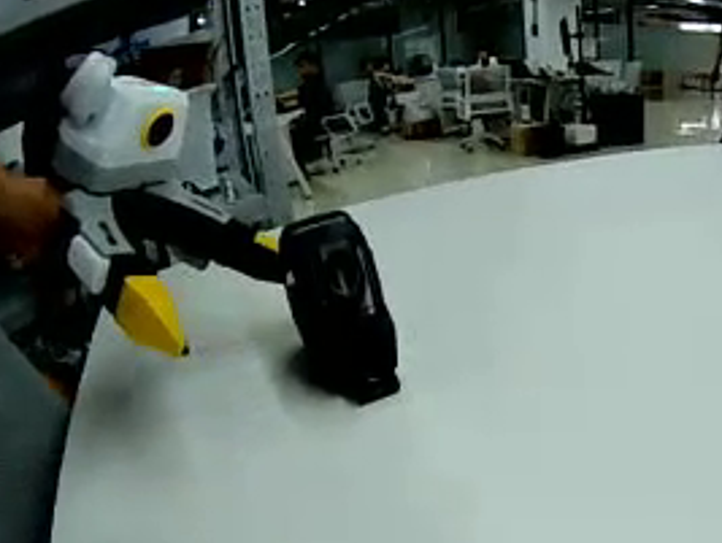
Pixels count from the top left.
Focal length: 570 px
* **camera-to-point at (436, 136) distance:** 566.5 centimetres
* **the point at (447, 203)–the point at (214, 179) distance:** 90.7 centimetres
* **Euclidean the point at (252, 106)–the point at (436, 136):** 478.9 centimetres
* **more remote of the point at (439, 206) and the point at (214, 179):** The point at (214, 179)
